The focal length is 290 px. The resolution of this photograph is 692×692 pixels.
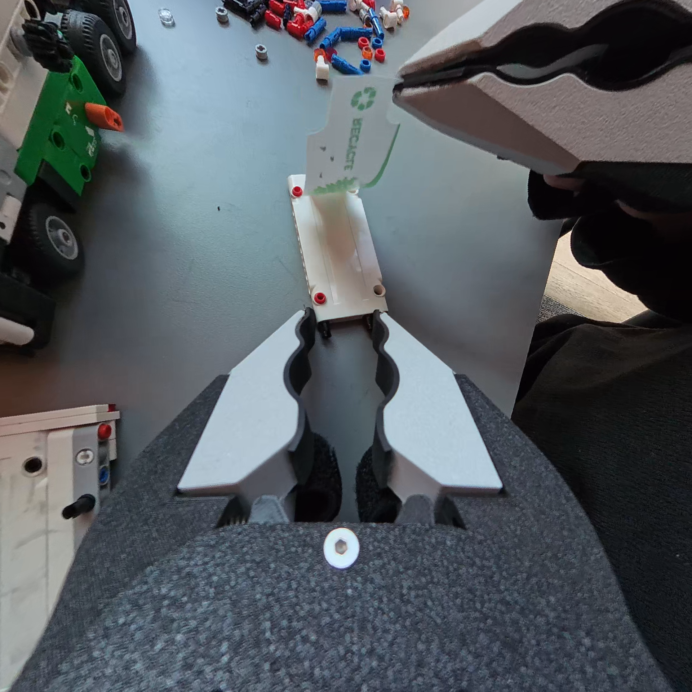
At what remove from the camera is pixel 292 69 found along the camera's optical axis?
19.4 centimetres

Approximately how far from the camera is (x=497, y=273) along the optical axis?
0.18 metres

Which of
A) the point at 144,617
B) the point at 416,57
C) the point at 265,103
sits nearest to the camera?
the point at 144,617

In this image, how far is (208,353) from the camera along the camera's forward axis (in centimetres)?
14.0

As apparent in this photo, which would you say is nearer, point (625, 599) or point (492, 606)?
point (492, 606)

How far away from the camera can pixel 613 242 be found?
0.594 feet

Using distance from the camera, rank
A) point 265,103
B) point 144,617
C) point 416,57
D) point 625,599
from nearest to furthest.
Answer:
point 144,617 → point 416,57 → point 625,599 → point 265,103

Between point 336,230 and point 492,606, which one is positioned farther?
point 336,230

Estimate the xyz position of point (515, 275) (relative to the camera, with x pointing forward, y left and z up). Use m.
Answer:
(0.185, -0.108, 0.045)

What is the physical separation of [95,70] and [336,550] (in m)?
0.23

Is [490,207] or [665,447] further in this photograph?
[490,207]

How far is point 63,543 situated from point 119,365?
67 millimetres

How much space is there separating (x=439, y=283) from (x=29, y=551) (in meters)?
0.21

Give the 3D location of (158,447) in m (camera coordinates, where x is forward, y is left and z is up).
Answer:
(0.071, 0.046, -0.025)

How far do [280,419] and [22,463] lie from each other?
0.10 m

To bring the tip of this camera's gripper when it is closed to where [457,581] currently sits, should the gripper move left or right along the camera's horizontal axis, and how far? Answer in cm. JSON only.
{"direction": "right", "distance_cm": 1.8}

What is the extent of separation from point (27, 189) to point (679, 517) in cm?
28.5

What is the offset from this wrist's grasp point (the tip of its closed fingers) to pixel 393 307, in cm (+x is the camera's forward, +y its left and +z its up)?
(1.1, -2.7, 0.7)

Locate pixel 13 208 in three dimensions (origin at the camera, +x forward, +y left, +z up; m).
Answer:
(0.102, 0.117, 0.048)

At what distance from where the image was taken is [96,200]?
14.8 centimetres

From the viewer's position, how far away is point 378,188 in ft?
0.60

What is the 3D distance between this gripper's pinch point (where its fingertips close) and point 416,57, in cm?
10.1

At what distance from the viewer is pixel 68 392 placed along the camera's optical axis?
4.93 inches

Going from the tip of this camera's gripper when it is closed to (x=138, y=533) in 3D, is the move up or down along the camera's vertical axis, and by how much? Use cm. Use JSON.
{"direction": "down", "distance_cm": 5.0}

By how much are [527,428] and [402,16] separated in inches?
12.23

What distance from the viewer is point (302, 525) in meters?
0.05

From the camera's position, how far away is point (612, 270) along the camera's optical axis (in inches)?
7.74
